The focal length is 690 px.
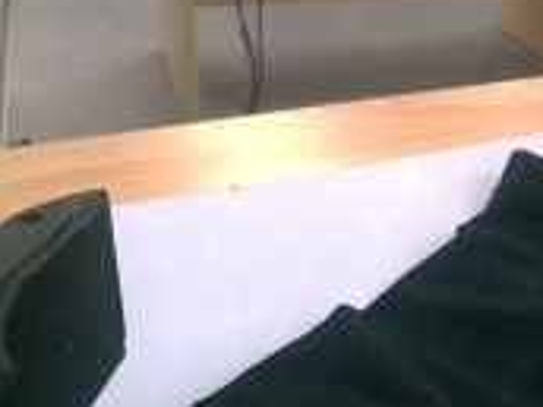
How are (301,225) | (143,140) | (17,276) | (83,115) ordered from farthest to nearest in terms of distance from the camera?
(83,115)
(143,140)
(301,225)
(17,276)

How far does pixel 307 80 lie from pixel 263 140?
5.371 feet

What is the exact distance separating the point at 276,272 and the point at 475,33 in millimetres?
2248

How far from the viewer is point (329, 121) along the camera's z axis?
0.440m

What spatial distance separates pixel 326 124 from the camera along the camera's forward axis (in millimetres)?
435

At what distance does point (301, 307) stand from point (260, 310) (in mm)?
17

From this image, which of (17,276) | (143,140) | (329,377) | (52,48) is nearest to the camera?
(17,276)

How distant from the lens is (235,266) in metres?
0.299

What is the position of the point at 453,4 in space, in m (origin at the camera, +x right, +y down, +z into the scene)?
(0.692, -0.755, 2.531)

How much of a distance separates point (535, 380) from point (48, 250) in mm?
203

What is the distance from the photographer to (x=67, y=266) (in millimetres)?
84

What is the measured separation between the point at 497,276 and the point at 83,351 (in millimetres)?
222

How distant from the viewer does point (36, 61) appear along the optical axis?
208.9cm

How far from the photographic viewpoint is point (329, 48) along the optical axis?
2203 millimetres

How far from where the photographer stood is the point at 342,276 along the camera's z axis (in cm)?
29.3

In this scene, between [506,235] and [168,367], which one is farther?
[506,235]

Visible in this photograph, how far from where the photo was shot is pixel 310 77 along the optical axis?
203.4 cm

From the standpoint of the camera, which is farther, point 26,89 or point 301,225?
point 26,89

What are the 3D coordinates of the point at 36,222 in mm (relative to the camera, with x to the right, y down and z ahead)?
(-28, 2, 88)

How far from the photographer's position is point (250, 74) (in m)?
1.912

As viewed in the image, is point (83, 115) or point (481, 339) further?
point (83, 115)

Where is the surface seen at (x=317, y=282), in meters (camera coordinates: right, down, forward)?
(0.020, 0.033, 0.289)

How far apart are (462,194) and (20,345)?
29.4 centimetres
